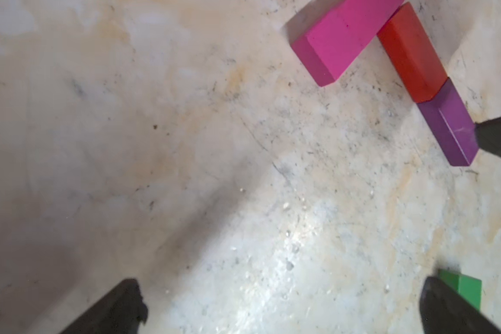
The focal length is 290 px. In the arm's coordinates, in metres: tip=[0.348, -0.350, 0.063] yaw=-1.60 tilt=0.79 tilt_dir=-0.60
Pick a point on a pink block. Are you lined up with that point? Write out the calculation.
Pink block: pixel (330, 46)
Spot straight below the gripper: (229, 259)
Error right in the picture ≈ 0.049 m
Error up in the picture ≈ 0.102 m
Picture right, in the arm's axes = (cos(yaw), sin(yaw)) = (cos(-1.60), sin(-1.60)) = (-0.029, -1.000)
Picture up, in the arm's axes = (-sin(yaw), cos(yaw)) = (1.000, -0.029)
Move = error right × picture right + error up × picture up = 0.049 × (-0.029, -1.000) + 0.102 × (1.000, -0.029) = (0.101, -0.052) m
New position = tip + move = (0.348, -0.350) + (0.101, -0.052) = (0.449, -0.402) m
Length of the move = √(0.101² + (-0.052)²) = 0.114 m
Lined up (within 0.02 m)? 0.114 ≥ 0.02, so no
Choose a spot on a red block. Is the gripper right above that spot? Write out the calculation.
Red block: pixel (402, 36)
Spot straight below the gripper: (229, 259)
Error right in the picture ≈ 0.110 m
Error up in the picture ≈ 0.122 m
Picture right, in the arm's axes = (cos(yaw), sin(yaw)) = (cos(-1.60), sin(-1.60)) = (-0.029, -1.000)
Picture up, in the arm's axes = (-sin(yaw), cos(yaw)) = (1.000, -0.029)
Move = error right × picture right + error up × picture up = 0.110 × (-0.029, -1.000) + 0.122 × (1.000, -0.029) = (0.119, -0.114) m
New position = tip + move = (0.348, -0.350) + (0.119, -0.114) = (0.467, -0.464) m
Length of the move = √(0.119² + (-0.114)²) = 0.165 m
Lined up (within 0.02 m)? 0.165 ≥ 0.02, so no
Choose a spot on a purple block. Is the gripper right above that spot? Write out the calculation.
Purple block: pixel (445, 114)
Spot straight below the gripper: (229, 259)
Error right in the picture ≈ 0.154 m
Error up in the picture ≈ 0.078 m
Picture right, in the arm's axes = (cos(yaw), sin(yaw)) = (cos(-1.60), sin(-1.60)) = (-0.029, -1.000)
Picture up, in the arm's axes = (-sin(yaw), cos(yaw)) = (1.000, -0.029)
Move = error right × picture right + error up × picture up = 0.154 × (-0.029, -1.000) + 0.078 × (1.000, -0.029) = (0.074, -0.156) m
New position = tip + move = (0.348, -0.350) + (0.074, -0.156) = (0.422, -0.506) m
Length of the move = √(0.074² + (-0.156)²) = 0.173 m
Lined up (within 0.02 m)? 0.173 ≥ 0.02, so no
